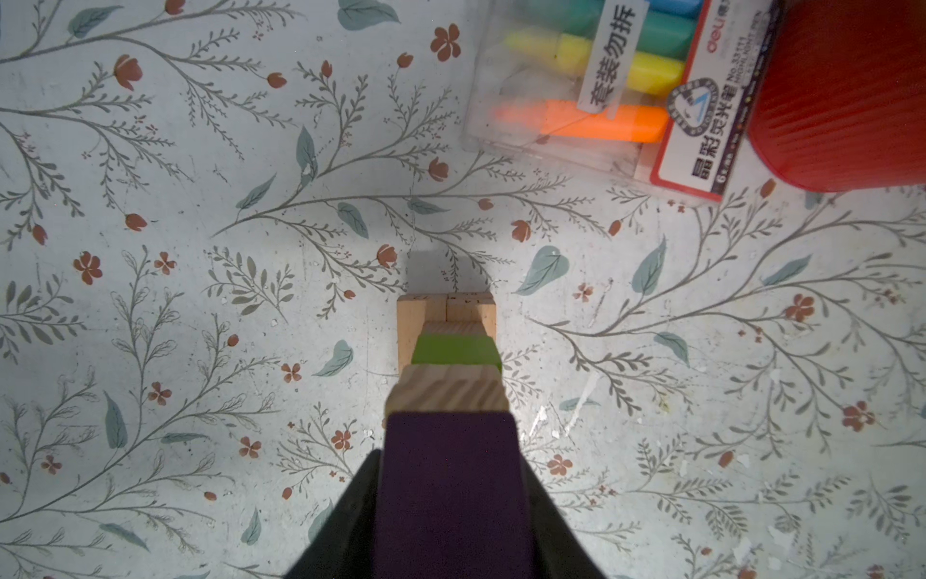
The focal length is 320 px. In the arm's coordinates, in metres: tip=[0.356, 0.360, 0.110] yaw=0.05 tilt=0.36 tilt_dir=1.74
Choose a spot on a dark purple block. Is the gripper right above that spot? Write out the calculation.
Dark purple block: pixel (450, 502)
Spot straight below the gripper: (451, 354)
Offset right in the image ≈ 0.003 m
Offset up in the image ≈ 0.013 m, after correcting for the viewing angle (in raw pixels, the point is below the landing spot)
Image right, in the arm's axes = (cos(yaw), sin(yaw)) = (cos(0.05), sin(0.05)) = (0.999, 0.050)
Image up, in the arm's axes = (-sin(yaw), cos(yaw)) = (-0.050, 0.999)
Move = offset right × image right + offset up × image up = 0.003 × (0.999, 0.050) + 0.013 × (-0.050, 0.999) = (0.002, 0.013) m
Goal = tip + move = (0.356, 0.360) + (0.002, 0.013) = (0.358, 0.373) m
Distance to move = √(0.002² + 0.013²) = 0.013 m
Lined up (within 0.02 m)? 0.013 < 0.02, so yes
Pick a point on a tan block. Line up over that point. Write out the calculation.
Tan block: pixel (449, 393)
Spot straight below the gripper: (451, 354)
Offset right in the image ≈ 0.002 m
Offset up in the image ≈ 0.026 m, after correcting for the viewing angle (in raw pixels, the point is below the landing spot)
Image right, in the arm's axes = (cos(yaw), sin(yaw)) = (cos(0.05), sin(0.05)) = (0.999, 0.050)
Image up, in the arm's axes = (-sin(yaw), cos(yaw)) = (-0.050, 0.999)
Move = offset right × image right + offset up × image up = 0.002 × (0.999, 0.050) + 0.026 × (-0.050, 0.999) = (0.001, 0.026) m
Goal = tip + move = (0.356, 0.360) + (0.001, 0.026) = (0.357, 0.386) m
Distance to move = √(0.001² + 0.026²) = 0.026 m
Lined up before the move (within 0.02 m)? 0.026 ≥ 0.02, so no
